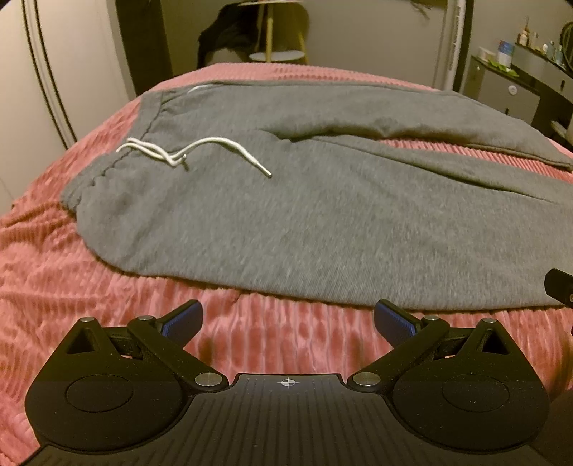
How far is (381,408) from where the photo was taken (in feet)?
0.168

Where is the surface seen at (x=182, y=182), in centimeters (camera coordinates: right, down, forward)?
(-11.2, -5.9, 26.6)

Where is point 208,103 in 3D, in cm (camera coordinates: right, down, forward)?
(-13.6, -23.4, 40.9)

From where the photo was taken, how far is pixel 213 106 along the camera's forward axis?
400mm

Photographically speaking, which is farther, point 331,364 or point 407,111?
point 407,111

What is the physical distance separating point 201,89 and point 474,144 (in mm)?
491

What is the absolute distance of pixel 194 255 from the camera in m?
0.213

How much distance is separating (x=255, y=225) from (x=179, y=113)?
1.021 ft

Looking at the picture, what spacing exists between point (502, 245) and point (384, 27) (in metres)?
1.937

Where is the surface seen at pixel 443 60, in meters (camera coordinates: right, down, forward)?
(1.079, -1.228, 1.308)

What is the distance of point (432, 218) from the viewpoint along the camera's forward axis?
8.86 inches

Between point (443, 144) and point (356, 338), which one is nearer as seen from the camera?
point (356, 338)

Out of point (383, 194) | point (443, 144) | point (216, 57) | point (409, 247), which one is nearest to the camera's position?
point (409, 247)

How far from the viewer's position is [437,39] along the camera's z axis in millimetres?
1241

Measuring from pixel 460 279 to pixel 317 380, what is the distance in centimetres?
17.4

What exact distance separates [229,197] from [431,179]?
215 millimetres

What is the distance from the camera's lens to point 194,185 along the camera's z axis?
26.3 centimetres

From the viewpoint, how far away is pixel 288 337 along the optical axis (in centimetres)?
17.4

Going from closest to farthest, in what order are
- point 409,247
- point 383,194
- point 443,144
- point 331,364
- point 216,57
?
point 331,364 < point 409,247 < point 383,194 < point 443,144 < point 216,57

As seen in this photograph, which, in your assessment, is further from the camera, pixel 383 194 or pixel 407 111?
pixel 407 111

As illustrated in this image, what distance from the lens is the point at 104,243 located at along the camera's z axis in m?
0.229

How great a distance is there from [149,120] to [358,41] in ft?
5.972

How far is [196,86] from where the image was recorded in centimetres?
44.8
